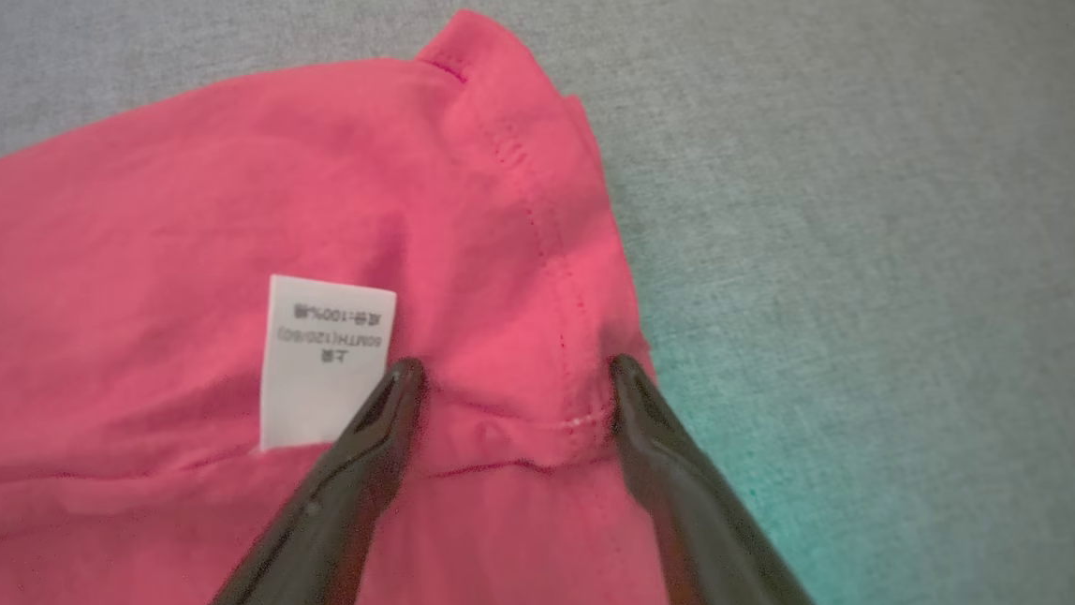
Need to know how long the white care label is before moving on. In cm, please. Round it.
3 centimeters
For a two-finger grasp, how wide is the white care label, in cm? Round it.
2 centimeters
